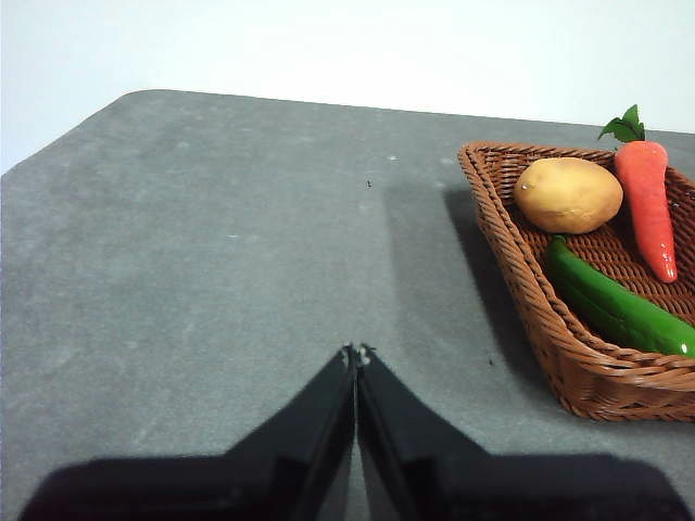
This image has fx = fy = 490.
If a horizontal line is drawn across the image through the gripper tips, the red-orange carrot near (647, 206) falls above it.
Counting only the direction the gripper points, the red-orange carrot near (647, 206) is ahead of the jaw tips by 10.8 inches.
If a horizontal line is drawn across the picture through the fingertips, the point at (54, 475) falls below it.
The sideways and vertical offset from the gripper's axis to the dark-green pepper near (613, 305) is 6.0 inches right and 2.2 inches down.
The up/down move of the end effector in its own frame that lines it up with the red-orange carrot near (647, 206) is 1.0 inches down.
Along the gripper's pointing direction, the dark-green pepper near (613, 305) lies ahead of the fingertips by 6.4 inches.
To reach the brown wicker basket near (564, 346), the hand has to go right.
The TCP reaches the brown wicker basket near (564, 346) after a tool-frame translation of 3.7 inches right, 1.8 inches down and 3.8 inches forward.
